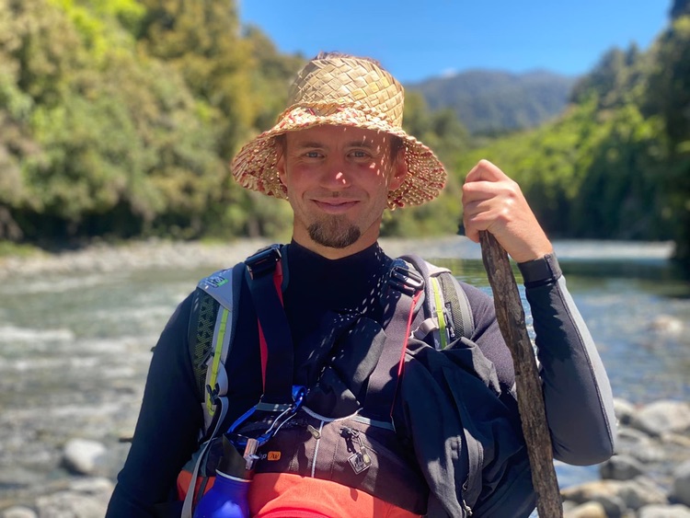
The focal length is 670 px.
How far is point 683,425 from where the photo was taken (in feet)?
19.6

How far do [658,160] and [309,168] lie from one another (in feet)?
81.0

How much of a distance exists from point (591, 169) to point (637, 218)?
9.29m

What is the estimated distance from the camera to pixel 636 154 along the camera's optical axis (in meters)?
45.7

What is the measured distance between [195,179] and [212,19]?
433 inches

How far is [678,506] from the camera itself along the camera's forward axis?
4.29 meters

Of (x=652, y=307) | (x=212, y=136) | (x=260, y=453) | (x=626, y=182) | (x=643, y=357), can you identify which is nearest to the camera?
(x=260, y=453)

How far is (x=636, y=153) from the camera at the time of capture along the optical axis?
45.6 m

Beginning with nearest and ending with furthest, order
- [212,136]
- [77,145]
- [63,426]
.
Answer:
1. [63,426]
2. [77,145]
3. [212,136]

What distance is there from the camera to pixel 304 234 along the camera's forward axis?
172cm

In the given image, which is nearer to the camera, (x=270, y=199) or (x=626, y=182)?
(x=270, y=199)

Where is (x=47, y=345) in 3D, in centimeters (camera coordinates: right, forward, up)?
(-416, 931, -121)

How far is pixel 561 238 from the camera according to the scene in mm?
50406

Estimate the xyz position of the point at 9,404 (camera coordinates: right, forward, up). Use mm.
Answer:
(-3339, 6641, -1447)

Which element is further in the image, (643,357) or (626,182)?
(626,182)

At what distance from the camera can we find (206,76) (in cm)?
3412

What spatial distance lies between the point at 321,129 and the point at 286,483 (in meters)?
0.82

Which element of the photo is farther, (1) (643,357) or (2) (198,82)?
(2) (198,82)

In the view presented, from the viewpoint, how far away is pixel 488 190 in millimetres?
1390

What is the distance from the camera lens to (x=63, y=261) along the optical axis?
67.3 feet

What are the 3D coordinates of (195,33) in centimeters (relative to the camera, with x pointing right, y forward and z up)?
(-771, 3441, 1163)

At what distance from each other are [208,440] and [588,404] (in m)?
0.83

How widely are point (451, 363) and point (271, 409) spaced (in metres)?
0.41
